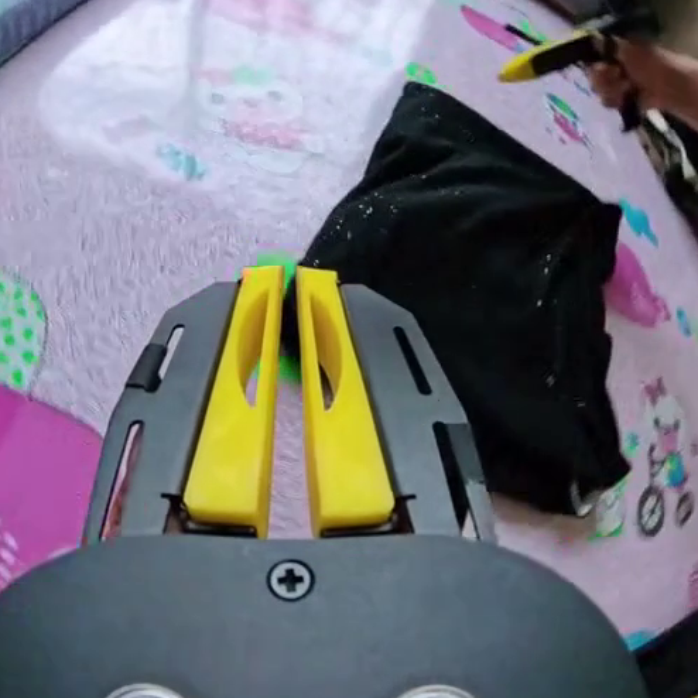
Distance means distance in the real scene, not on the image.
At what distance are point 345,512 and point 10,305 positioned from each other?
8.49 inches

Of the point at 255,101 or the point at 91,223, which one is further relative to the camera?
the point at 255,101

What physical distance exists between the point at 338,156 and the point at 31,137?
0.239m

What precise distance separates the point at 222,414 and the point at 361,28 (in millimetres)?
501

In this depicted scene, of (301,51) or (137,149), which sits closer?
(137,149)

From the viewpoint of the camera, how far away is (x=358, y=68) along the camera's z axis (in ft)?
1.132

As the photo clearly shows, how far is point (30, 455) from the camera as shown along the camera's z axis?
0.155 meters

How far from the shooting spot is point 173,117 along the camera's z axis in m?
0.246

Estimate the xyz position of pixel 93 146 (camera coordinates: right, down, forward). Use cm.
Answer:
(-17.8, -13.6, 21.5)

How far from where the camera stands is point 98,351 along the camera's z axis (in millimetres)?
184

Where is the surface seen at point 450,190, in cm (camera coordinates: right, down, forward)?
(8.4, -12.5, 29.9)

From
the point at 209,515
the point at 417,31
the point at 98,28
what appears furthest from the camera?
the point at 417,31

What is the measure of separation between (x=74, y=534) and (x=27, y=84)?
0.334 meters

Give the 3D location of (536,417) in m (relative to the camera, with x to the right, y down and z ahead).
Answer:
(0.132, 0.051, 0.267)

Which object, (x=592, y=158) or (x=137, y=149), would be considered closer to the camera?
(x=137, y=149)

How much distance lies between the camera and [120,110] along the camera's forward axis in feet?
0.757

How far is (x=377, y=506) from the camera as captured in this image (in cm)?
6.9

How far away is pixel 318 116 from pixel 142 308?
0.729 feet

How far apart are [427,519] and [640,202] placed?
678mm

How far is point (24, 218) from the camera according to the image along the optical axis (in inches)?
7.19

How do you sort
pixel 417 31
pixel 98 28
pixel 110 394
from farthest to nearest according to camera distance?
pixel 417 31 > pixel 98 28 > pixel 110 394

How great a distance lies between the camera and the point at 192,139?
0.810ft

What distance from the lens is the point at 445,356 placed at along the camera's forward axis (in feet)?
0.846
